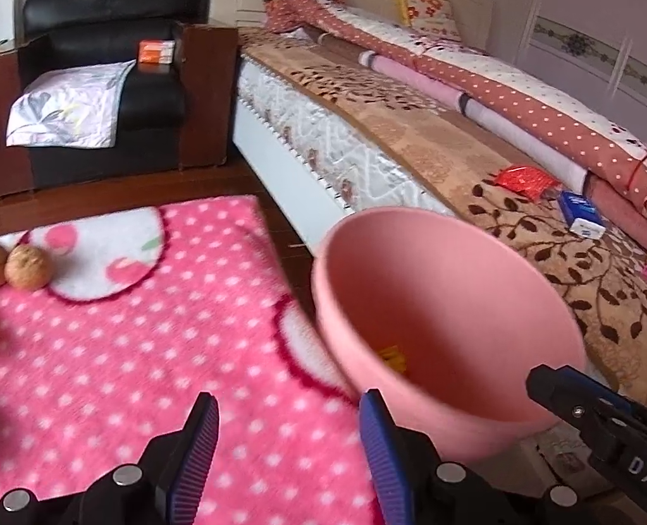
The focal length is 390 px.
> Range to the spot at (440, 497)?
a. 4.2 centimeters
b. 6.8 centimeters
b
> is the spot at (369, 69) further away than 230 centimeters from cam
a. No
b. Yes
a
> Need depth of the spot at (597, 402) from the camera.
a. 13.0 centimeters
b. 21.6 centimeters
a
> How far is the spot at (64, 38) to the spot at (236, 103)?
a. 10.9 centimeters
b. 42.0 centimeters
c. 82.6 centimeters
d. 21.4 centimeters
c
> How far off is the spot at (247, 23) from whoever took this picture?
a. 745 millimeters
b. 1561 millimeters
b
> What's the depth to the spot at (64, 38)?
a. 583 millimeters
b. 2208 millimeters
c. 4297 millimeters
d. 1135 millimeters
d
